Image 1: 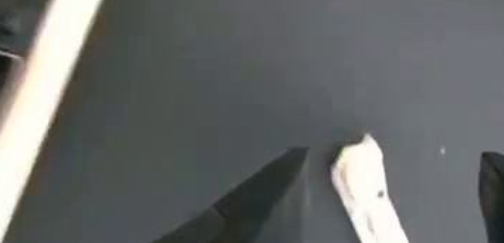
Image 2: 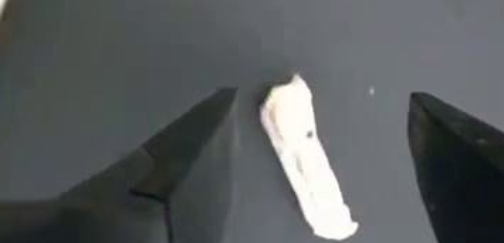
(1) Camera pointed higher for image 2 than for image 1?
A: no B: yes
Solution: A
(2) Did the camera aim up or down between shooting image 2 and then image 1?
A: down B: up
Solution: B
